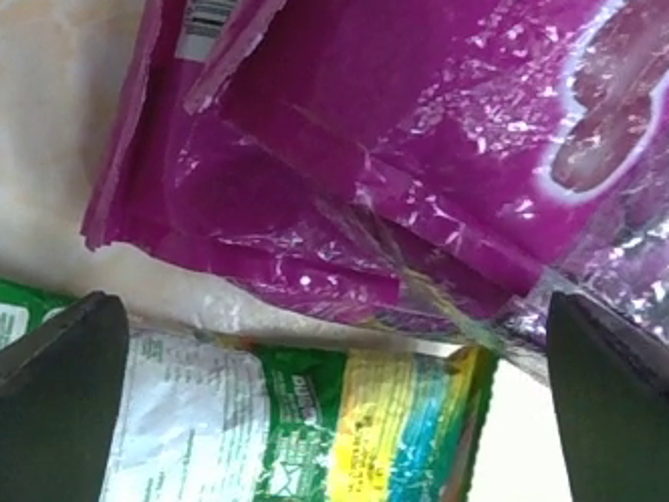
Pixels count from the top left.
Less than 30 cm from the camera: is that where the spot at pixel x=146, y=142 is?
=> Yes
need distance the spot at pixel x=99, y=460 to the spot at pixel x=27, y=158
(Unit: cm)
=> Approx. 11.0 cm
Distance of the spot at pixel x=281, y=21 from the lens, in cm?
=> Approx. 13.9 cm
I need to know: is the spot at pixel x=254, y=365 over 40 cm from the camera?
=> No
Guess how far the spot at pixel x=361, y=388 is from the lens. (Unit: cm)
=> Approx. 23.8 cm
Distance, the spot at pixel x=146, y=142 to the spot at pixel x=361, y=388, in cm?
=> Approx. 9.0 cm
